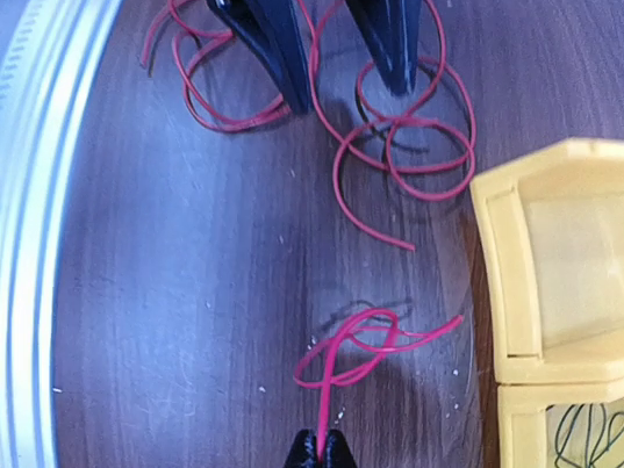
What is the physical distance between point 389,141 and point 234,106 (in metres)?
0.109

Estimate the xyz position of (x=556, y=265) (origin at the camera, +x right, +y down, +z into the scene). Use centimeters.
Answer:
(16.4, 2.1, 23.0)

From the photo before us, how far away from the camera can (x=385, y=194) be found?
0.804 feet

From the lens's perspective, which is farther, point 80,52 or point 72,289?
point 80,52

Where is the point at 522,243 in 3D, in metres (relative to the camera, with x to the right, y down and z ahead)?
(0.113, 0.005, 0.192)

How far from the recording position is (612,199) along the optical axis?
236 mm

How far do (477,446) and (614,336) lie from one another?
0.116 meters

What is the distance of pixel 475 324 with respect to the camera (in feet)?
0.748

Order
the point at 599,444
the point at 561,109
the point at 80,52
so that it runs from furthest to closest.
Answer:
the point at 80,52 → the point at 561,109 → the point at 599,444

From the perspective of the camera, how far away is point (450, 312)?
0.230 metres

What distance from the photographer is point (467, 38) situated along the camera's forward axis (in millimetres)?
268

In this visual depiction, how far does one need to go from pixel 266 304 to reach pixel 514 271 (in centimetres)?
14.4

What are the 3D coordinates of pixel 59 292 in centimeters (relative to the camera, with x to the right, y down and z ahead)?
(-17.9, 4.1, 23.8)

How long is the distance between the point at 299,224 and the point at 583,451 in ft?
0.844

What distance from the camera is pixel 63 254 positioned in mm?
243

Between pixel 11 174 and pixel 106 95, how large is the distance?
10.5 cm

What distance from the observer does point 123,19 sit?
28.2 cm

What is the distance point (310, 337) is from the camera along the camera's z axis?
23.0cm

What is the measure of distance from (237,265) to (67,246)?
129 mm

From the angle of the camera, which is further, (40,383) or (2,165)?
(2,165)

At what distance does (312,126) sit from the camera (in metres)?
0.255

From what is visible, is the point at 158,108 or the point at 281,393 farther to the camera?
the point at 158,108

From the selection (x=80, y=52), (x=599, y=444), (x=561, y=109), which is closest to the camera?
(x=599, y=444)
